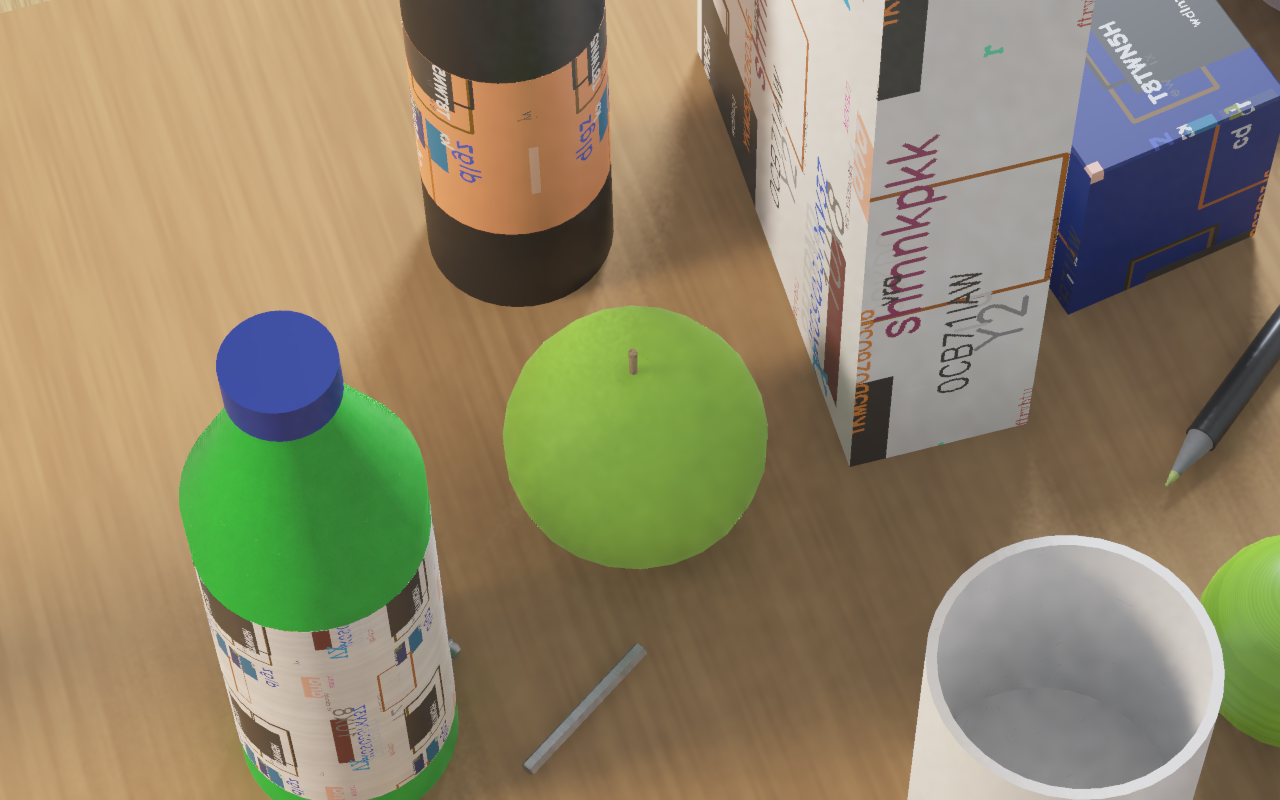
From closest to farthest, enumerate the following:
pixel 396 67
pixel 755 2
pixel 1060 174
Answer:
1. pixel 1060 174
2. pixel 755 2
3. pixel 396 67

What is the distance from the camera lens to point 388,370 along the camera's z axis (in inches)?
40.43

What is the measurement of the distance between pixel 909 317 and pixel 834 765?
132mm

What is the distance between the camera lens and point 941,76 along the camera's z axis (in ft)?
2.78

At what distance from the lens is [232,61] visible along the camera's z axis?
1.09 m

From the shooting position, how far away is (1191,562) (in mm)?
986

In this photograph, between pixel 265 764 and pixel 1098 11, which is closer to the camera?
pixel 265 764

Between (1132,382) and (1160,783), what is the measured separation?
0.654 feet

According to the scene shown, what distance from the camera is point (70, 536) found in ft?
3.27

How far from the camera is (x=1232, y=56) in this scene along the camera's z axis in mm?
995

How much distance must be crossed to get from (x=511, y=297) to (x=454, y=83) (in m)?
0.11

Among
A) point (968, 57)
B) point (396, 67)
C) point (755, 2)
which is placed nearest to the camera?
point (968, 57)

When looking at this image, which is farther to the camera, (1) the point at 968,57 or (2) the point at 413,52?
(2) the point at 413,52

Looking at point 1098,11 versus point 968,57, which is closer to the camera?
point 968,57

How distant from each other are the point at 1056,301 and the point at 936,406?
7.3 centimetres

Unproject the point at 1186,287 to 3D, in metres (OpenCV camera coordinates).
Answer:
(0.174, -0.036, 1.039)

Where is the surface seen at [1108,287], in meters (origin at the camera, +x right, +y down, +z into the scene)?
(0.148, -0.035, 1.031)

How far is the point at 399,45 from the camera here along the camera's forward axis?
109.6 centimetres

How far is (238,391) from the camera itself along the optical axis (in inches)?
31.11

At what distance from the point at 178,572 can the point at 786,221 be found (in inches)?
8.46

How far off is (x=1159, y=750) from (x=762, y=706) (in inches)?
4.56

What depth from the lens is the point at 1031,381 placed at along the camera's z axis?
99.1cm

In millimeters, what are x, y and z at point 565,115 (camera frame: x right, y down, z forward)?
(-22, -84, 964)
